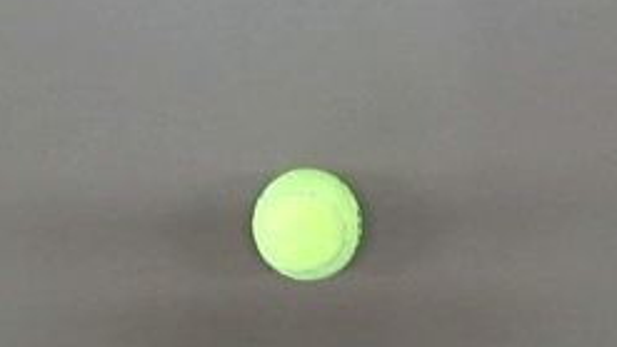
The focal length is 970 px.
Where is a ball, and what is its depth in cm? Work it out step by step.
Position in the image: (308, 223)
Edge pixels: (251, 224), (363, 224)
Size in pixels = 363 - 251 = 112 px
True size ≈ 6.6 cm
Distance from the camera = focal length × true size / size in pixels = 970 × 6.6 / 112 = 57.2 cm
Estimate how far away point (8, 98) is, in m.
0.60
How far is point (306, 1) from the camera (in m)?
0.60
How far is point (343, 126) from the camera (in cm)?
60.3
